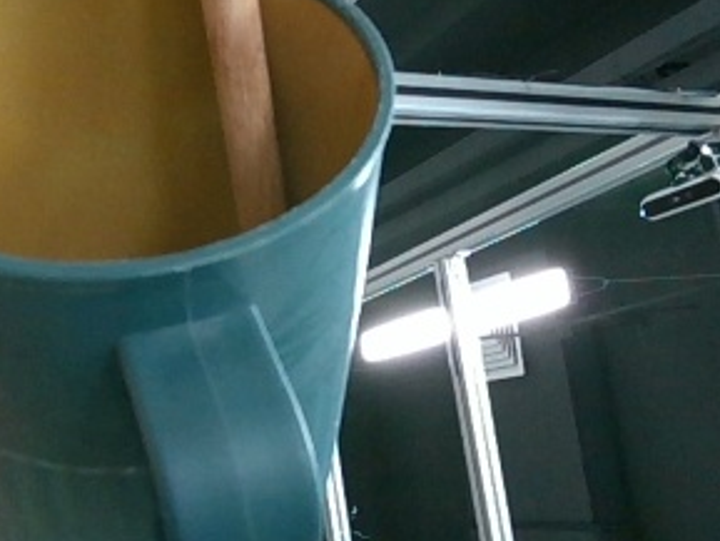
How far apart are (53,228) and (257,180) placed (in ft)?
0.126

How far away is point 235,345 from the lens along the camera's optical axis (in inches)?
4.46

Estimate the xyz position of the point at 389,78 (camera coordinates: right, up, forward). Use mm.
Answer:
(4, 27, 137)

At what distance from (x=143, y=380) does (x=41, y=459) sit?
0.030 m

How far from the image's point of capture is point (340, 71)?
152 mm

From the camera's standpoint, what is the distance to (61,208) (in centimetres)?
17.0

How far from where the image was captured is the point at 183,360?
111mm

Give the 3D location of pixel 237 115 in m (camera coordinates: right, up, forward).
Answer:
(-0.021, 0.026, 0.162)

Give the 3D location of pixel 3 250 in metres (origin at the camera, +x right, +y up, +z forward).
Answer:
(-0.062, 0.003, 0.164)

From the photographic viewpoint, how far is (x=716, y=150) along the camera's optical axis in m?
1.143

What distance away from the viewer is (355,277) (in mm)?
134

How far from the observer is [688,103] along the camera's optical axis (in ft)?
3.712

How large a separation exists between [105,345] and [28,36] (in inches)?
2.58

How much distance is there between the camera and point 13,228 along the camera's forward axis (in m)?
0.164

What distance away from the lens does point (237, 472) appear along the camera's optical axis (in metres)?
0.108
